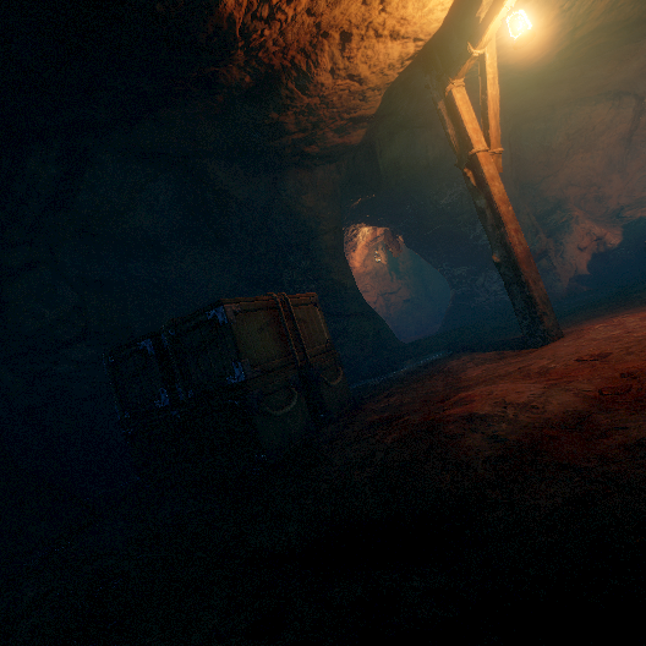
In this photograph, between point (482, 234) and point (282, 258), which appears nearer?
point (282, 258)

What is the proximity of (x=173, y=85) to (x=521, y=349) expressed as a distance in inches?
251

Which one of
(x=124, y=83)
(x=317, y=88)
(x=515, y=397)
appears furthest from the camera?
(x=317, y=88)

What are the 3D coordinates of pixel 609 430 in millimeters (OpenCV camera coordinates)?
(1656, 617, 2373)

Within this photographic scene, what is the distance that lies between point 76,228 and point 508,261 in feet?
23.1

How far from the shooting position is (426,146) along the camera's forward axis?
10090 millimetres

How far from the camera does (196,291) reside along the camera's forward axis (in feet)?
26.9

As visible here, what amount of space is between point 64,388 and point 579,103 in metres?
14.3

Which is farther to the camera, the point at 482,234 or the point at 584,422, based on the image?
the point at 482,234

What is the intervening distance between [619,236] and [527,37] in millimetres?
10494

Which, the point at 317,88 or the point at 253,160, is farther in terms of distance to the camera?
the point at 253,160

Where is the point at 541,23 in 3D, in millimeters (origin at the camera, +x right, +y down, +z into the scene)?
(3482, -4794, 6427)

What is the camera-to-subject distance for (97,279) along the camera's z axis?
7255 mm

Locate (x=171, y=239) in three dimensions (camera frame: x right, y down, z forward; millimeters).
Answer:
(-3126, -1738, 7902)

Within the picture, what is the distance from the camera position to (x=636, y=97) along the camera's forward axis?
1179cm

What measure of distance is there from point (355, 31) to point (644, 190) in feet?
42.8

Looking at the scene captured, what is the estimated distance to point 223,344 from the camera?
3890 millimetres

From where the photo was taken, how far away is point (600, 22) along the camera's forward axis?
6954mm

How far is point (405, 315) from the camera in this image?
1988cm

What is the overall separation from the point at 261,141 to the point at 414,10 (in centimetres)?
322

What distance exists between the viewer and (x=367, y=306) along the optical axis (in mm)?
9408

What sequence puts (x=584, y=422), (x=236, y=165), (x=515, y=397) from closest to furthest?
(x=584, y=422) → (x=515, y=397) → (x=236, y=165)

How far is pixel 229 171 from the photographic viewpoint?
8040 millimetres
